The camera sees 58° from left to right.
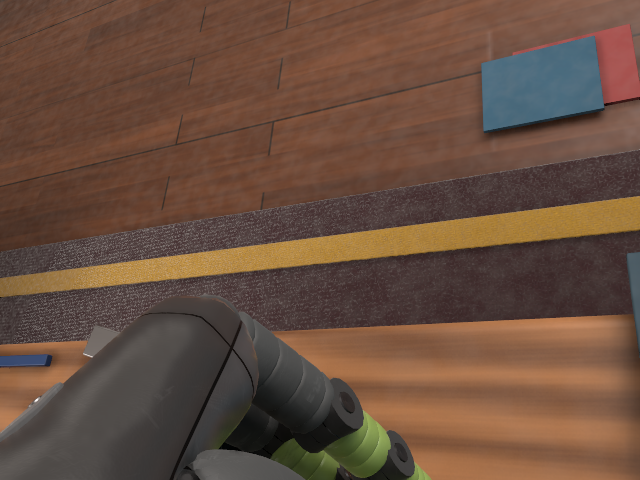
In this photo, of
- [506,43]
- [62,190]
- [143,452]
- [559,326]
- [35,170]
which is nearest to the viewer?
[143,452]

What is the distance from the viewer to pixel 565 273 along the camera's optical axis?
1.26 m

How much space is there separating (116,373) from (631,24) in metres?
1.66

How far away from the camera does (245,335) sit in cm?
13.6

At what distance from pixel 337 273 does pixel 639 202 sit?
28.20 inches

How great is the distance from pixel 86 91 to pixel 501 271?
1.96 metres

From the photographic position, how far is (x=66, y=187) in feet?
7.46

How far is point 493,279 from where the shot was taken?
4.345 feet

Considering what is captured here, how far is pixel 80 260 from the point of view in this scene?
79.89 inches

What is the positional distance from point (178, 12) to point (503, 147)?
157.3cm

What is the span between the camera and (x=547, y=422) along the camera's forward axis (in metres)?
0.47

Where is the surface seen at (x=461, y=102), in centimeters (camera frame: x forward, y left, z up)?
(157.8, -38.5, 37.4)

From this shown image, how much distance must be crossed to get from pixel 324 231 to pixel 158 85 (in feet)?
3.58

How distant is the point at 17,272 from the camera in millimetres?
2171

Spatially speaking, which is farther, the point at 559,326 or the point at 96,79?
the point at 96,79

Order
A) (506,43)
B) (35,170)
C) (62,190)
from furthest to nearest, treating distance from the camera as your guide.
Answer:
(35,170)
(62,190)
(506,43)

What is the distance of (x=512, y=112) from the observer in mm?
1466

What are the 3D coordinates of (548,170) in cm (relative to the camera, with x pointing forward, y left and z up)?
(136.7, -53.8, 16.4)

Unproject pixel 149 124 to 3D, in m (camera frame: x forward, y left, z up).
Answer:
(2.188, 0.643, 0.435)

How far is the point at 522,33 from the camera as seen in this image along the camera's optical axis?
157.5cm

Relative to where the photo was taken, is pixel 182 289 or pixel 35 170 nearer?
pixel 182 289

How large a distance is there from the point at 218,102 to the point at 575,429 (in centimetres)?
180.7

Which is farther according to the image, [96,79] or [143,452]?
[96,79]
